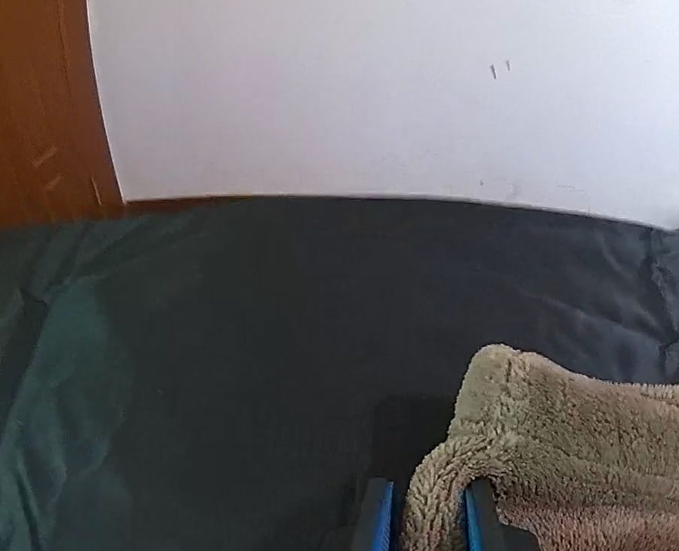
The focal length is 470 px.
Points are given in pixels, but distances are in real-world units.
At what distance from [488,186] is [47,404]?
1483 mm

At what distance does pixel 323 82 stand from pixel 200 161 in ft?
1.774

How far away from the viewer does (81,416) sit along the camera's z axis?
7.32 inches

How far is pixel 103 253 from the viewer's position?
0.284 meters

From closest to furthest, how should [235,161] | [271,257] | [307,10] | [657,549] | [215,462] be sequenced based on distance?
[657,549]
[215,462]
[271,257]
[307,10]
[235,161]

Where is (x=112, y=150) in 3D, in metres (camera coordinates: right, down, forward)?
(-0.899, -0.520, 1.632)

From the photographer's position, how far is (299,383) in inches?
7.65

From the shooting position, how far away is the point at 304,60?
4.390 ft

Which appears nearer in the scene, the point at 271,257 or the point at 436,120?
the point at 271,257

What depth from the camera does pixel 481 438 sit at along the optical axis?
11.2cm

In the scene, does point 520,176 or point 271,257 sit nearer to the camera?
point 271,257

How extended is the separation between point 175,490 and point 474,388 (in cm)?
11.9

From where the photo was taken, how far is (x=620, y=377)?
18.2 cm

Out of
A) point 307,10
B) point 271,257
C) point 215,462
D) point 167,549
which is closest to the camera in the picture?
point 167,549

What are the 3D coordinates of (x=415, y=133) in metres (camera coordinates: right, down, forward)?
(0.224, -0.456, 1.423)

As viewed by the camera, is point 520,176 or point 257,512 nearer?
point 257,512

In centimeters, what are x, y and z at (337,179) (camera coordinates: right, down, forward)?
(-1.5, -33.3, 158.6)

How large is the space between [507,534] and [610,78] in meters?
1.470

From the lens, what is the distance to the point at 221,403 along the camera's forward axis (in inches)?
7.39

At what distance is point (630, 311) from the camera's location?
21.3 centimetres

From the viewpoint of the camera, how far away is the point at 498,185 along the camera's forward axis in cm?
147.1

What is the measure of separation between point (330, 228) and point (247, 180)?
56.71 inches

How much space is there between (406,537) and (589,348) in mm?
147
